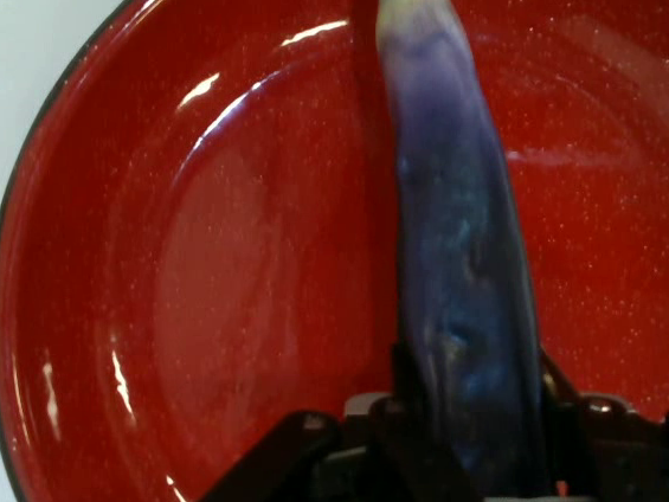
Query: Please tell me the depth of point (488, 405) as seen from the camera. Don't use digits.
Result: One hundred sixty-four millimetres
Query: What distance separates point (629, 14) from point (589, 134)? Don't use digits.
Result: Thirty-six millimetres
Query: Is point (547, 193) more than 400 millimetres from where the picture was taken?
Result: No
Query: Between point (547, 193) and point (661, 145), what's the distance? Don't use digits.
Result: Thirty-eight millimetres
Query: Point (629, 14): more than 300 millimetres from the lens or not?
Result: No
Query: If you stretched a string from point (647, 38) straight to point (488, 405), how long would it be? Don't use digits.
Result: One hundred twenty-seven millimetres
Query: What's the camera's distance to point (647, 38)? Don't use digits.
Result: Two hundred eighteen millimetres
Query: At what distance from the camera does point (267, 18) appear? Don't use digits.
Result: Two hundred twenty-four millimetres
